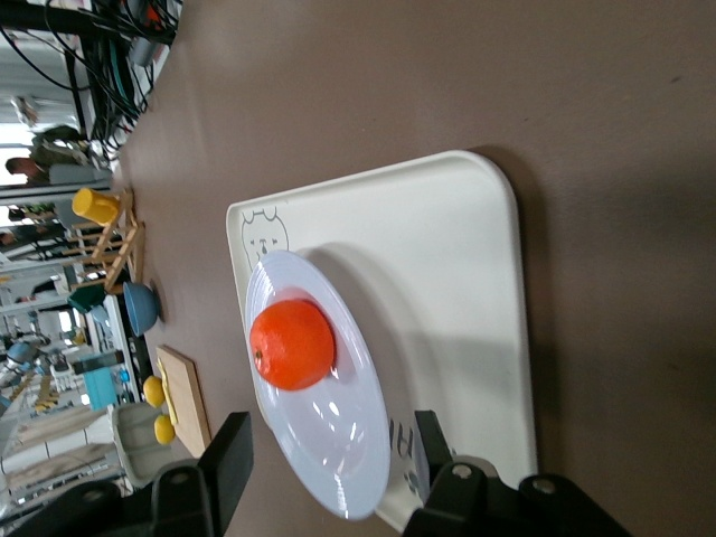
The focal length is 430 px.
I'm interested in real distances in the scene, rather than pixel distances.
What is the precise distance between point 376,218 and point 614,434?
0.180 m

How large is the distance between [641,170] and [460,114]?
0.308ft

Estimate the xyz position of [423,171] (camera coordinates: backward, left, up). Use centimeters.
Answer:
(-24.7, -3.6, 5.6)

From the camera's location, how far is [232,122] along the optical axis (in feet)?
1.551

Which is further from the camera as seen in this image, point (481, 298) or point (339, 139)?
point (339, 139)

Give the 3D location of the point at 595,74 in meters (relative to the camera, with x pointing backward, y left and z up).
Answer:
(-0.169, -0.093, 0.077)

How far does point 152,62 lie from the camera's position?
69.2 centimetres

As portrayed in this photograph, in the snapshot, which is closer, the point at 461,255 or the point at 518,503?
the point at 518,503

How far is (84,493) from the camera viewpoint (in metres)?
0.102

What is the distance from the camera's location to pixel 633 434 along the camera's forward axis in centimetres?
18.3

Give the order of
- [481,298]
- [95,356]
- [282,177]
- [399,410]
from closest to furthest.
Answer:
[481,298] → [399,410] → [282,177] → [95,356]

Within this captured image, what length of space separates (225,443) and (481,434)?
0.555ft

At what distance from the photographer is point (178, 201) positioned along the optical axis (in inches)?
28.03

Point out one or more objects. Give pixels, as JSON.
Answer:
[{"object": "plate", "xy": [358, 393]}]

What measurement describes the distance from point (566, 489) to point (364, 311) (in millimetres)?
230

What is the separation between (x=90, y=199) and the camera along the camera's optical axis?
0.981 meters

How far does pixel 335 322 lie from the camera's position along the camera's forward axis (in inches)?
12.88

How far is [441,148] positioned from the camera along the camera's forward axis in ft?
0.787
